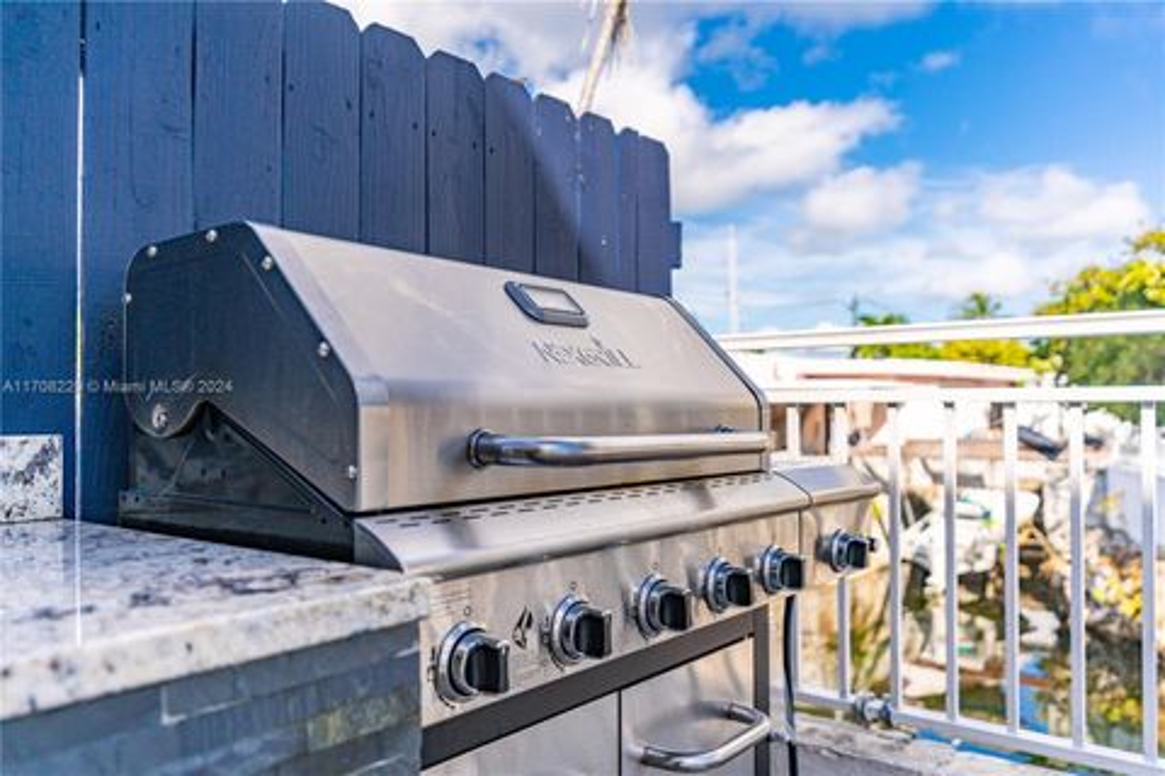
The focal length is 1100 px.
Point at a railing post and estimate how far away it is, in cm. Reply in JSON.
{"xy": [1149, 578], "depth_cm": 244.7}
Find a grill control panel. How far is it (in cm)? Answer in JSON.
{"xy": [598, 609], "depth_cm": 152.6}
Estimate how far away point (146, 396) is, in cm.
169.6
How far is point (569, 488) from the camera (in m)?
1.671
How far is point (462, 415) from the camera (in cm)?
154.1
